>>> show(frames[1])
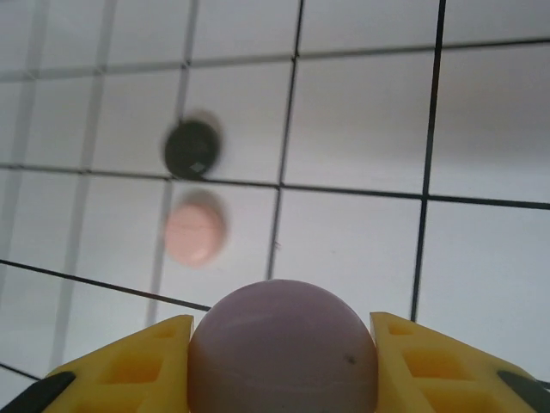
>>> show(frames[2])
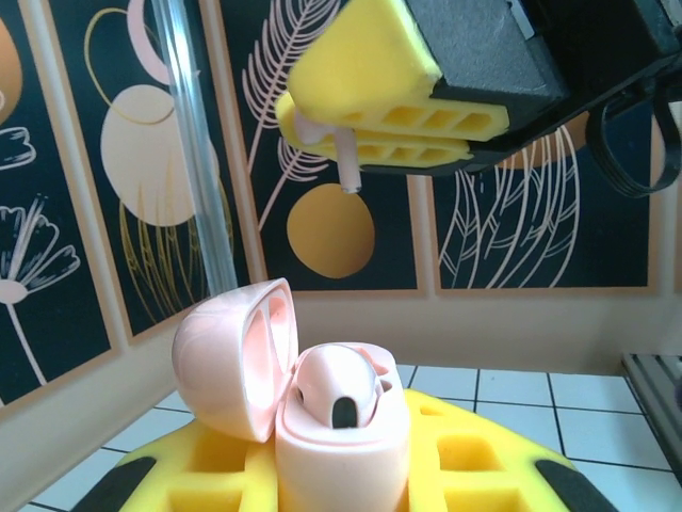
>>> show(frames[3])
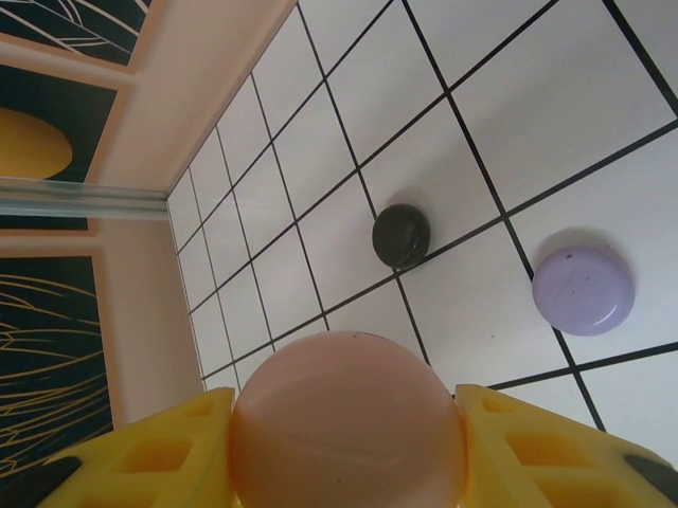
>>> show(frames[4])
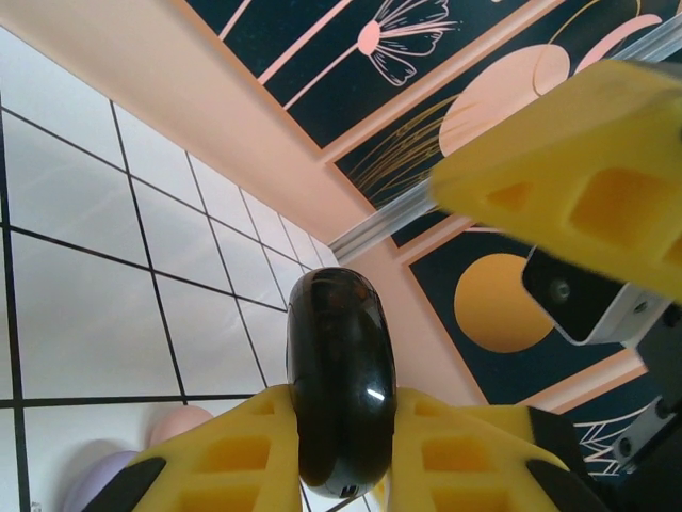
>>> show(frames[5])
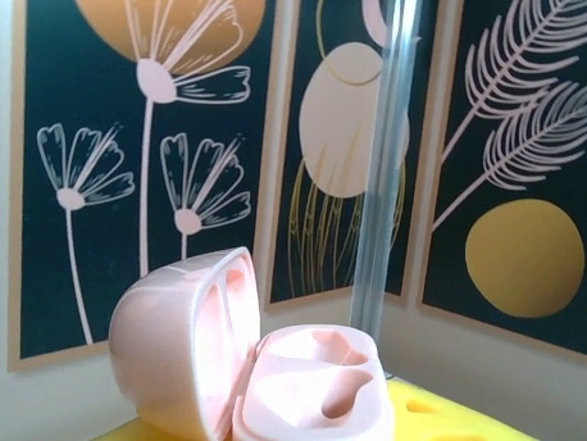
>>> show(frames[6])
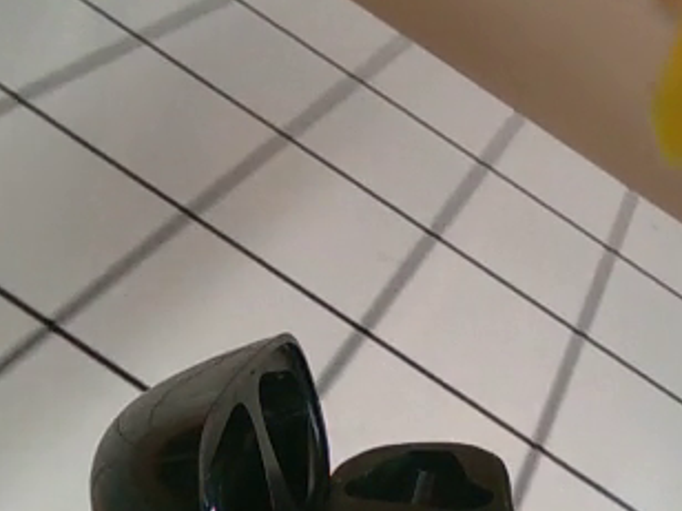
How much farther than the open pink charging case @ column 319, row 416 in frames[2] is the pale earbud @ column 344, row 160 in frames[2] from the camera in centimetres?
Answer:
6.6 cm
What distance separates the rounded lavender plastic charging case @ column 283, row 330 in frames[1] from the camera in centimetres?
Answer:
7.6 cm
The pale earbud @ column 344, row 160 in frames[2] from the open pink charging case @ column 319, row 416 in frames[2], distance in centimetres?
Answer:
8.4 cm
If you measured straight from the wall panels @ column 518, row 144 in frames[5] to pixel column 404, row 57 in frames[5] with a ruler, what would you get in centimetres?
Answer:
24.5 cm
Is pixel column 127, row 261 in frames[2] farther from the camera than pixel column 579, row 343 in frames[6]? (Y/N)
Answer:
Y
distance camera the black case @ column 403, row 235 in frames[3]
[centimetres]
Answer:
30.7 cm
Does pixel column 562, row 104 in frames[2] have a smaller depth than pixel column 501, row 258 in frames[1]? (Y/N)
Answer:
Y
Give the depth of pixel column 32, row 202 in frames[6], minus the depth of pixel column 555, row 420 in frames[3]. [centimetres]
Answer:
32.1 cm
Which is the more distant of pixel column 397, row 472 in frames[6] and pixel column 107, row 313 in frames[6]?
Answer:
Pixel column 107, row 313 in frames[6]
